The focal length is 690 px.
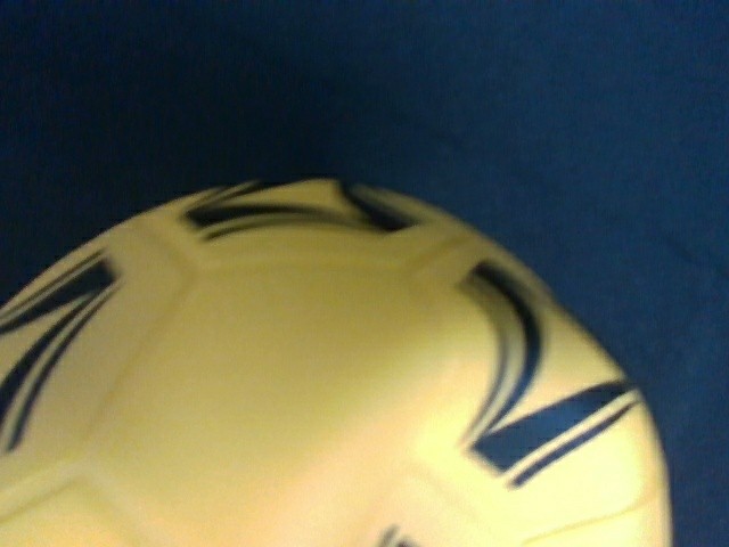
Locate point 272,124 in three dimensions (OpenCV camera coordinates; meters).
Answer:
(-0.031, -0.051, 0.234)

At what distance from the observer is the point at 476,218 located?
9.24 inches

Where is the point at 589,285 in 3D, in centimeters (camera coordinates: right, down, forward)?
(7.5, 0.4, 23.4)

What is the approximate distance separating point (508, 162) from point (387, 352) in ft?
0.49

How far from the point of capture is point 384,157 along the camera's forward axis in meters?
0.23

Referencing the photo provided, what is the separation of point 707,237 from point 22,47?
0.24m

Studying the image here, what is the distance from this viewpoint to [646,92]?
9.16 inches

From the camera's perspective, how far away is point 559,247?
0.768 feet

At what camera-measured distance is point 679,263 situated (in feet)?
0.77

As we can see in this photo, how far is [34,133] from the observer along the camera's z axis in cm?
23.5

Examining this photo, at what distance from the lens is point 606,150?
0.766 feet

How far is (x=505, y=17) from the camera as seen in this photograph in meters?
0.23

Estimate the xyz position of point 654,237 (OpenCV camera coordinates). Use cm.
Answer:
(9.6, -1.2, 23.3)

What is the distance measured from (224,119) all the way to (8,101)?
0.238 feet

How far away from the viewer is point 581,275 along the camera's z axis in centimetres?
23.4

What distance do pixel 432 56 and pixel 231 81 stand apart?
68mm

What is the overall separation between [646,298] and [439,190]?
7.8 centimetres

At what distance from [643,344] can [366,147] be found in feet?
0.37
